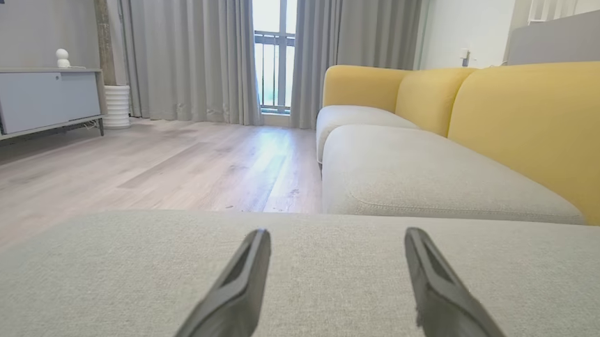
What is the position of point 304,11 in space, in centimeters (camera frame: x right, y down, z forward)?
(5.3, -154.4, 356.9)

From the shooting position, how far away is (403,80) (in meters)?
2.674

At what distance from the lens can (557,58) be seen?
1.337m

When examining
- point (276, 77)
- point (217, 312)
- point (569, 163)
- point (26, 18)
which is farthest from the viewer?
point (276, 77)

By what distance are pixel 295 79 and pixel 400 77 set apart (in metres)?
1.315

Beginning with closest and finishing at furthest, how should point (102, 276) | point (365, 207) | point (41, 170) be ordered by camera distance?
point (102, 276), point (365, 207), point (41, 170)

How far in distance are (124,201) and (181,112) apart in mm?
2545

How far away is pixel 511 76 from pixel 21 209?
6.280ft

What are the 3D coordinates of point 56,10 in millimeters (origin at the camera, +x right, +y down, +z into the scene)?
(-1811, -1173, 2809)

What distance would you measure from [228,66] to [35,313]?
3.685 metres

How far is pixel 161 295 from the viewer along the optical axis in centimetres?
29.3

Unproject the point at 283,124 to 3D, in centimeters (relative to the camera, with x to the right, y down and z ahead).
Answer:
(-16.7, -47.3, 388.1)

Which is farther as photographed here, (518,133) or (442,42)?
(442,42)

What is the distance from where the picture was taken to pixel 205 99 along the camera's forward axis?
3.842 metres

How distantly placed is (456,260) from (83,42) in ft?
11.760

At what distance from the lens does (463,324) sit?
64 mm

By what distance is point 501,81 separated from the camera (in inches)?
48.28

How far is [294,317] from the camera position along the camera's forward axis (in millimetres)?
262

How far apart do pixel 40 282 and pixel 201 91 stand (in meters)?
3.703

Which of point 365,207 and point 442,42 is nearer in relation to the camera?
point 365,207

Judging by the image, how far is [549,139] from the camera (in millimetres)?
887

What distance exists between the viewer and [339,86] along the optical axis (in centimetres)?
282.1

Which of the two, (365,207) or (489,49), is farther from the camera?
(489,49)
